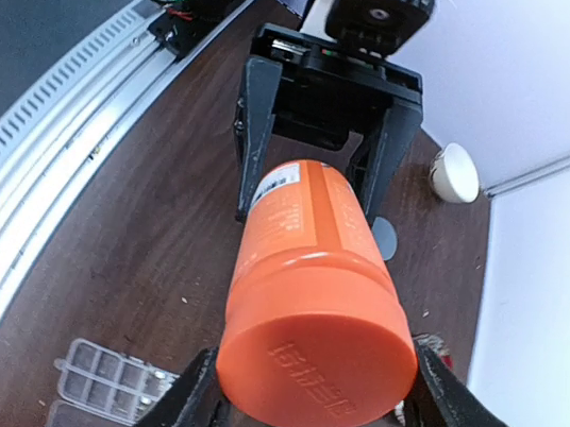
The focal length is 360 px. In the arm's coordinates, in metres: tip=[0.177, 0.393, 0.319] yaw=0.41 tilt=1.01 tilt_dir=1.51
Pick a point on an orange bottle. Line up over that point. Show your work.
Orange bottle: pixel (316, 355)
Where the gripper would land: (316, 365)
Offset right in the image ≈ -0.013 m
Offset up in the image ≈ 0.005 m
Image right, in the arm's axes = (cos(yaw), sin(yaw)) = (cos(0.41), sin(0.41)) = (0.917, 0.399)
Image up, in the arm's axes = (-sin(yaw), cos(yaw)) = (-0.399, 0.917)
Move = offset right * image right + offset up * image up = -0.013 * (0.917, 0.399) + 0.005 * (-0.399, 0.917) = (-0.014, -0.001) m
Goal = tip + move = (0.177, 0.393) + (-0.014, -0.001) = (0.163, 0.392) m
Length of the move = sqrt((-0.014)^2 + (-0.001)^2) = 0.014 m
Lined up already (within 0.02 m)? 0.014 < 0.02, so yes
